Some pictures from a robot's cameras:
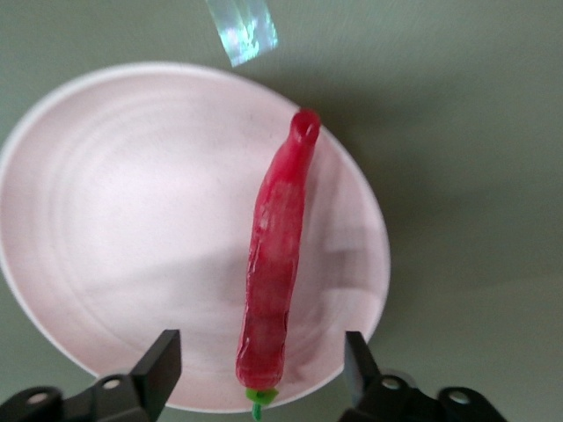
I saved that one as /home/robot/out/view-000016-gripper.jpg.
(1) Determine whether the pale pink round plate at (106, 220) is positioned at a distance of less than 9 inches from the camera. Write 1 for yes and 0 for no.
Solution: 1
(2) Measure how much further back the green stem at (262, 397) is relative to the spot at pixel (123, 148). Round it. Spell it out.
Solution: One inch
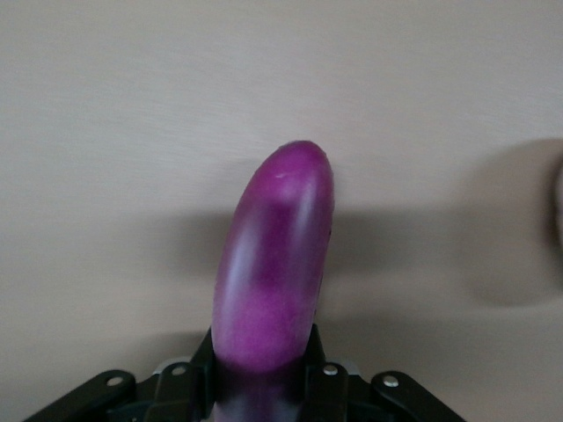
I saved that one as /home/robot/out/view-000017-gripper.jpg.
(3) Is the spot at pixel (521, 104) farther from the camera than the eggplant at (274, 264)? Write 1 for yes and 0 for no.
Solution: 1
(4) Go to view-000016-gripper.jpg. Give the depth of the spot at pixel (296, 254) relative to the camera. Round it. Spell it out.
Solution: Seven inches
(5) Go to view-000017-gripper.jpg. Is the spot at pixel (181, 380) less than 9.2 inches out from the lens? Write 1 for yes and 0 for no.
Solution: 1
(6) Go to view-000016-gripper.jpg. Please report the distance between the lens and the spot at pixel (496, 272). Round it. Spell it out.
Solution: Seven inches
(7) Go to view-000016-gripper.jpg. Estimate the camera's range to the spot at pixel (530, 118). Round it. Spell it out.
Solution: Six inches
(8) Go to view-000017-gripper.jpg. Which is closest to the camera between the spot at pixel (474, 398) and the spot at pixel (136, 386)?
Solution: The spot at pixel (136, 386)
